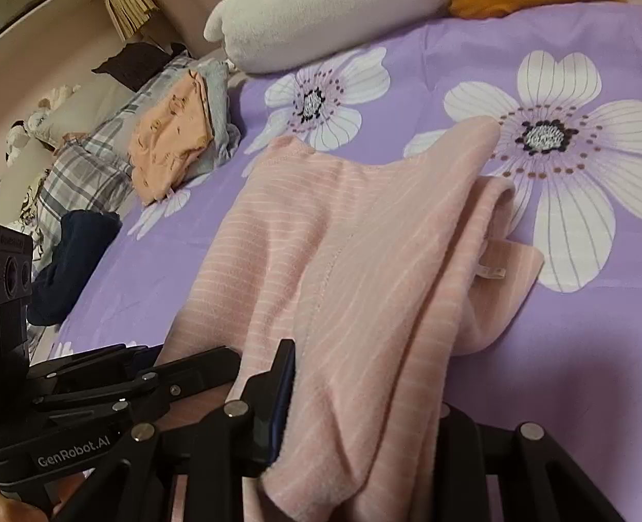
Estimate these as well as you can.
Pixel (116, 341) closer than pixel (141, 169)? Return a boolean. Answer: true
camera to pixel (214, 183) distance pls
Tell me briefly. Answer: Around 0.451 m.
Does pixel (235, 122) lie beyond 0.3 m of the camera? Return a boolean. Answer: true
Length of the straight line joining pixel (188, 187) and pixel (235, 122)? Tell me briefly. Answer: Roughly 0.141 m in a straight line.
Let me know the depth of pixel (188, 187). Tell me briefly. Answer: It's about 0.514 m away.
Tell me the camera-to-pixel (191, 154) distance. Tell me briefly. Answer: Estimated at 0.477 m.
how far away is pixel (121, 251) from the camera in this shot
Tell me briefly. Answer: Looks like 0.530 m.
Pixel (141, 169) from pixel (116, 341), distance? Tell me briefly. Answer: My estimate is 0.379 m.
